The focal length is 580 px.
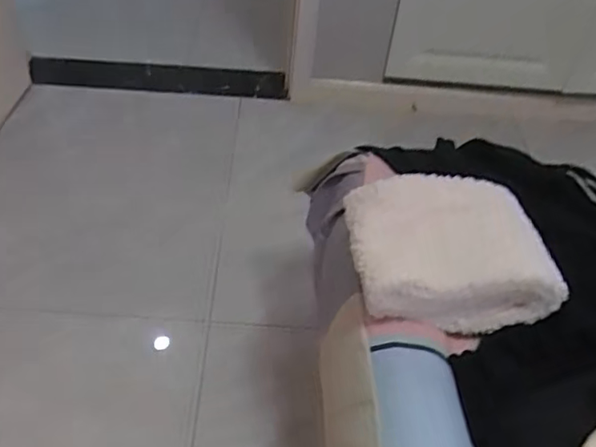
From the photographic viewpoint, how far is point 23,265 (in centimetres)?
119.8

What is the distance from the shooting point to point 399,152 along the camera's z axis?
0.93 metres

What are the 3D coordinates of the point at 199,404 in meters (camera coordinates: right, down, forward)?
(-0.189, 0.348, 1.118)

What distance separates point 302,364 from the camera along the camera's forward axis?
1.15 meters

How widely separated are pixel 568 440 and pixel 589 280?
24.9 centimetres

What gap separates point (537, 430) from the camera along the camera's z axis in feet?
1.95

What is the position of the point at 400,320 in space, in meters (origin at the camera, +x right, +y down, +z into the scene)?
(0.118, 0.111, 0.682)

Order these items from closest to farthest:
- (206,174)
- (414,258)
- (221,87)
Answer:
(414,258) → (206,174) → (221,87)

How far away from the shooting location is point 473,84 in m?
1.65

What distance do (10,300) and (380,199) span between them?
848 millimetres

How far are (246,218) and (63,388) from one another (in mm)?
523

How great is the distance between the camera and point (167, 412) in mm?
1106

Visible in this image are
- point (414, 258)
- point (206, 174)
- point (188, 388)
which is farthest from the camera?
point (206, 174)

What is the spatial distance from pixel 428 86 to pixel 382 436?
121.8 cm

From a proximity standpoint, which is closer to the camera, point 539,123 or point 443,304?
point 443,304

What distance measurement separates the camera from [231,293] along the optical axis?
46.26 inches

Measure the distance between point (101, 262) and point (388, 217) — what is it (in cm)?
76.6

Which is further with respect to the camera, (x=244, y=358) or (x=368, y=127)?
(x=368, y=127)

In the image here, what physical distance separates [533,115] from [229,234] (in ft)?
3.12

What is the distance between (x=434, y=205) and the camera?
0.69 meters

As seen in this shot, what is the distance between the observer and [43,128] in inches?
55.66

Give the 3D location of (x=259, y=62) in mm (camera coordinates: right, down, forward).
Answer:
(-149, -627, 2278)

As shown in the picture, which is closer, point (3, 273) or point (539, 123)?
point (3, 273)
